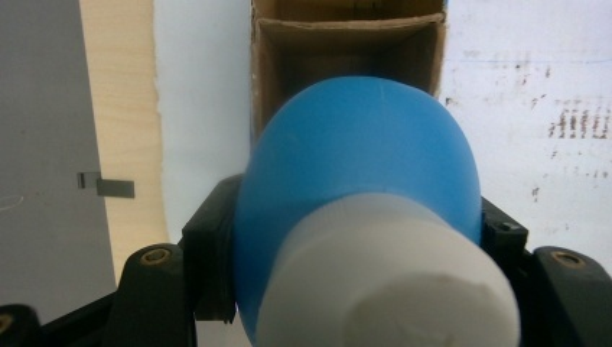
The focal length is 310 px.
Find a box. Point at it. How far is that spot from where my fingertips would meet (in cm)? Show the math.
Where the fingertips would meet: at (332, 194), depth: about 11.4 cm
Box: at (374, 26), depth: about 16.0 cm
Forward = object depth - fingertip depth = 16.0 - 11.4 = 4.6 cm
Right of the fingertips: about 2.5 cm
Down from the fingertips: about -8.3 cm
Total distance = sqrt(forward^2 + right^2 + down^2) = sqrt(4.6^2 + 2.5^2 + (-8.3)^2) = 9.8 cm
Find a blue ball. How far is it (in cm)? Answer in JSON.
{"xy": [364, 155], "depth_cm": 8.1}
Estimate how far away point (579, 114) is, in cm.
32.6
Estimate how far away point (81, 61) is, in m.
0.956
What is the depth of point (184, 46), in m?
0.323
